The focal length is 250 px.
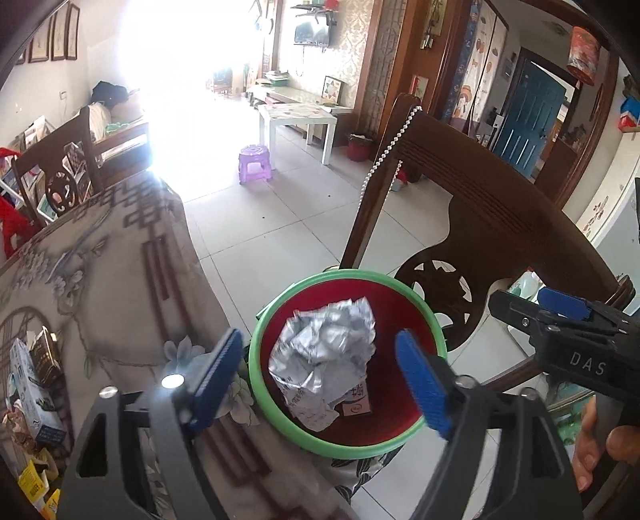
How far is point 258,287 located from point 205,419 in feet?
3.70

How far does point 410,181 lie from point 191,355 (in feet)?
7.05

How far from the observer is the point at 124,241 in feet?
1.01

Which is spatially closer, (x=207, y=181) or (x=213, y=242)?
(x=213, y=242)

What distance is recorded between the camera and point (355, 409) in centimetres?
39.7

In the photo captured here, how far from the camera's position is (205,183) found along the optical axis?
167.7 centimetres

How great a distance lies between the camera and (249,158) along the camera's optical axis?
1607 millimetres

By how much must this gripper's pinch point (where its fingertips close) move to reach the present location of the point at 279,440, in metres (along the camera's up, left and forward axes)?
(-0.129, 0.039, 0.063)

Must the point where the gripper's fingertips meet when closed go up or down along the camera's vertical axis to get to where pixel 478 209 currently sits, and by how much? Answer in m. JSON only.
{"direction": "up", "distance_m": 0.112}

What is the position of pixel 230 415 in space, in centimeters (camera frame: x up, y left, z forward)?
(-13.9, 8.6, 19.5)

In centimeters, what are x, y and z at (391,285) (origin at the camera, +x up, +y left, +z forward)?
(-2.2, -9.9, 33.5)

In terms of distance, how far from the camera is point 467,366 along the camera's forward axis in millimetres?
1003

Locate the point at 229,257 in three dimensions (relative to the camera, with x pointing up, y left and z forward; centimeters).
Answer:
(6.2, 48.3, 125.1)

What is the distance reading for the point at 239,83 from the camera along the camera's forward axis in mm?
3444

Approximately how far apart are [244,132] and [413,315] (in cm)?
279.9

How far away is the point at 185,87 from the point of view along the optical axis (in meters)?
3.14

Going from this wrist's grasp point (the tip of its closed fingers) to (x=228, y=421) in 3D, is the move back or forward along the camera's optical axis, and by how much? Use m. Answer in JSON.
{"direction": "forward", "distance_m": 0.060}

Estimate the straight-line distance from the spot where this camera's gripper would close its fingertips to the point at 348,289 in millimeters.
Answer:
229

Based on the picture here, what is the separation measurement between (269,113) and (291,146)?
1.914 feet

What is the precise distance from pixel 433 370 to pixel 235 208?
1.60 m

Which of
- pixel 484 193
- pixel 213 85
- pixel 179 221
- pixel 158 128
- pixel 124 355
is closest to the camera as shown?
pixel 124 355

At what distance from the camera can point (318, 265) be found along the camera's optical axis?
1.29 metres

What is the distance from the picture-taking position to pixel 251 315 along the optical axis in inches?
41.90

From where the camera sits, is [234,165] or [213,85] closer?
[234,165]

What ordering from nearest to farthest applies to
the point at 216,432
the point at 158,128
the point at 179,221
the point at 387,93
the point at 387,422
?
the point at 216,432 → the point at 387,422 → the point at 179,221 → the point at 387,93 → the point at 158,128

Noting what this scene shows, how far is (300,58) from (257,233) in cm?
266.1

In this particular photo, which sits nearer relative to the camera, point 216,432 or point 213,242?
point 216,432
